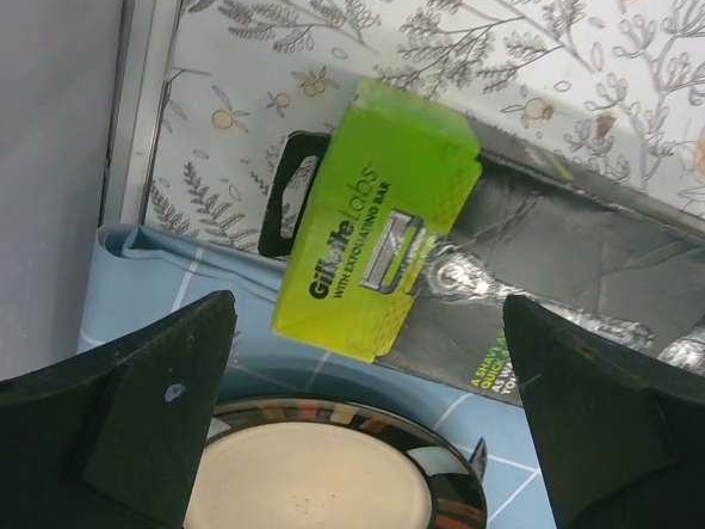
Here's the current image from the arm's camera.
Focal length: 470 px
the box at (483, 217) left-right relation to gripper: right
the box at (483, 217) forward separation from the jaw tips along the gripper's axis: 32 millimetres
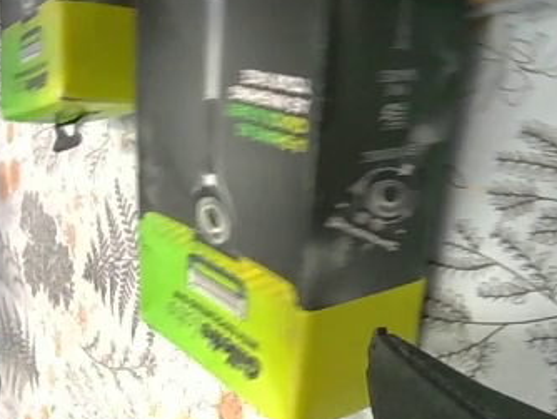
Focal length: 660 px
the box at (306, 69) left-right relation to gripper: right
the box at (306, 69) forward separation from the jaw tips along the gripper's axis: 60 millimetres
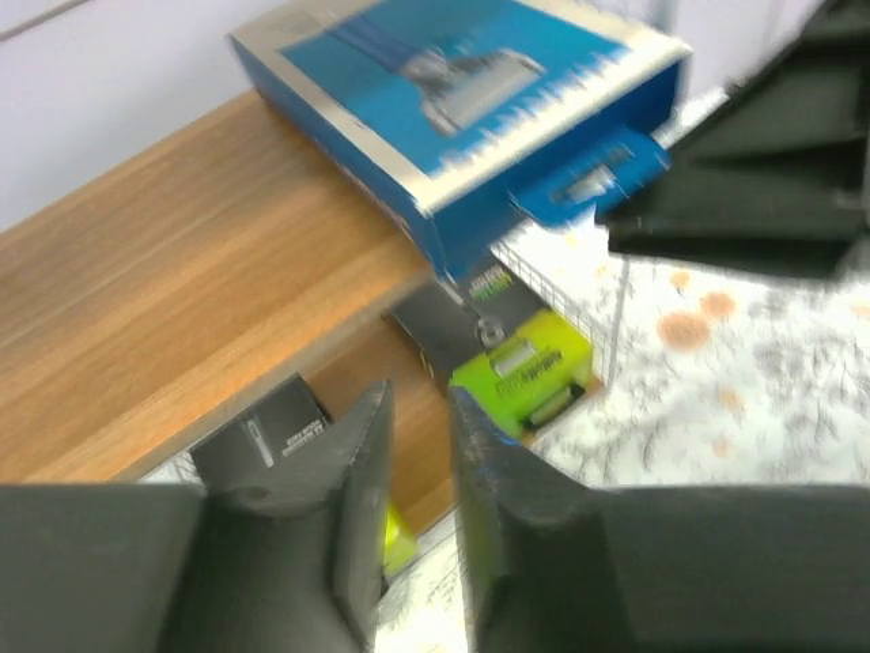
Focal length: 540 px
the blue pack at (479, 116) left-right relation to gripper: right
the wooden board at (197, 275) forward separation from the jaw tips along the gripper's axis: 80 millimetres
